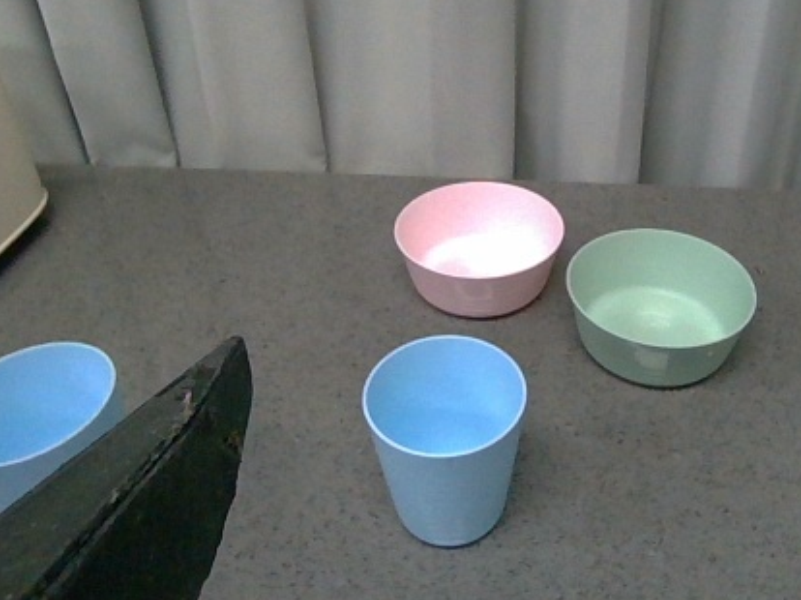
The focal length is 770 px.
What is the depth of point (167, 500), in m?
0.078
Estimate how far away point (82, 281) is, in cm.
57.3
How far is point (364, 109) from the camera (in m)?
0.686
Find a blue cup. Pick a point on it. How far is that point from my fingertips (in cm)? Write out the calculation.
Where the fingertips would meet: at (549, 358), depth: about 10.0 cm
Blue cup: at (445, 397), depth: about 41.2 cm
Forward = object depth - fingertip depth = 41.2 - 10.0 = 31.2 cm
Right of the fingertips: about -3.1 cm
Down from the fingertips: about 9.1 cm
Straight-line distance = sqrt(forward^2 + right^2 + down^2) = sqrt(31.2^2 + (-3.1)^2 + 9.1^2) = 32.6 cm
